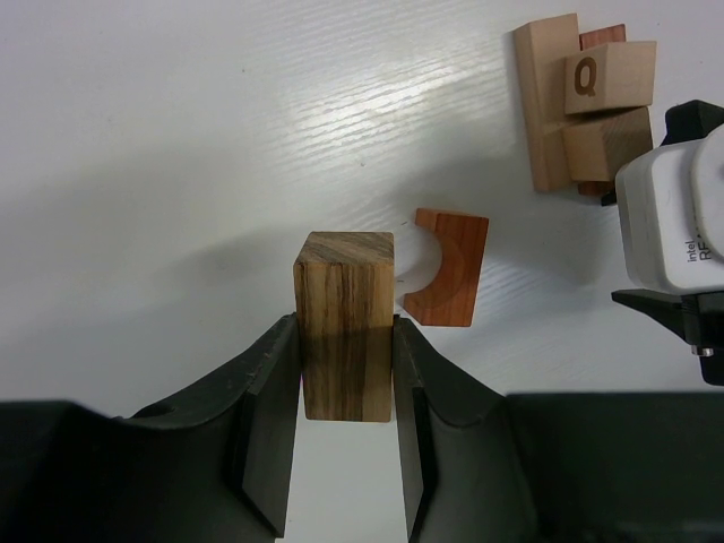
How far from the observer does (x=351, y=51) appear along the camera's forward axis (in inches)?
8.67

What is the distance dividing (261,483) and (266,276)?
0.153m

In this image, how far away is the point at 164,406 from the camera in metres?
0.076

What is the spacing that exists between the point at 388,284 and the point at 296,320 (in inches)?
1.24

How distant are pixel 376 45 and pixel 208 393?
19.9 cm

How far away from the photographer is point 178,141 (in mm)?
210

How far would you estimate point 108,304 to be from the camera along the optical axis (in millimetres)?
218

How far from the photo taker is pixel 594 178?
235mm

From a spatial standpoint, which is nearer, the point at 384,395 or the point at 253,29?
the point at 384,395

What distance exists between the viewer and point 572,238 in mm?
278

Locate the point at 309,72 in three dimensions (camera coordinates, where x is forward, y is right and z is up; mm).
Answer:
(218, -28, 98)

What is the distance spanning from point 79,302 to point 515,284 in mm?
240

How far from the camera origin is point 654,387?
32.5cm

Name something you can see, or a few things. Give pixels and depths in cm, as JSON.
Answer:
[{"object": "streaky brown-and-tan wooden block", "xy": [345, 306], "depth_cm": 13.2}, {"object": "white table", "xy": [170, 136], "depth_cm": 20.8}]

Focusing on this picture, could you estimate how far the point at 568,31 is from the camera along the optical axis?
232mm

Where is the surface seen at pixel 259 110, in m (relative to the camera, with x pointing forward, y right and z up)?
(0.216, -0.052, 0.079)

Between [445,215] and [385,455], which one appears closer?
[445,215]

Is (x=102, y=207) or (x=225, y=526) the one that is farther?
(x=102, y=207)
